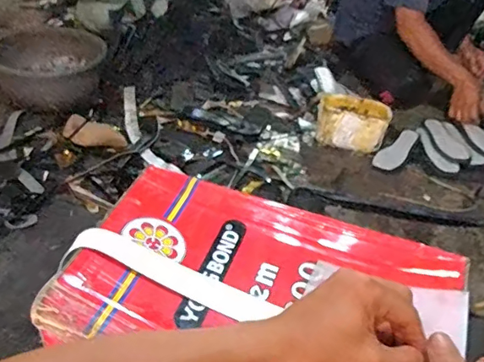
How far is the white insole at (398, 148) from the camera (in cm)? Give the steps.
Edges: (375, 168), (417, 133)
Actual size ≈ 16.8 cm
Size in pixels = √((417 - 375)² + (168 - 133)²) = 55 px
Focal length ≈ 490 px
Distance = focal length × actual size / size in pixels = 490 × 16.8 / 55 = 149.7 cm
